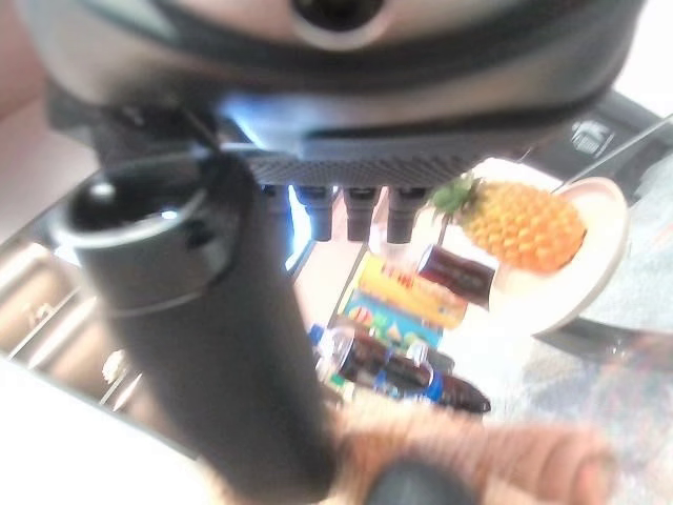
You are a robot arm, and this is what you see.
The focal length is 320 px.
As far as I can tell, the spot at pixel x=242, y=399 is 0.069 meters from the camera.
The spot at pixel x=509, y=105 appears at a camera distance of 0.047 meters.
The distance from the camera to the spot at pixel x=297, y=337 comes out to 0.074 meters.
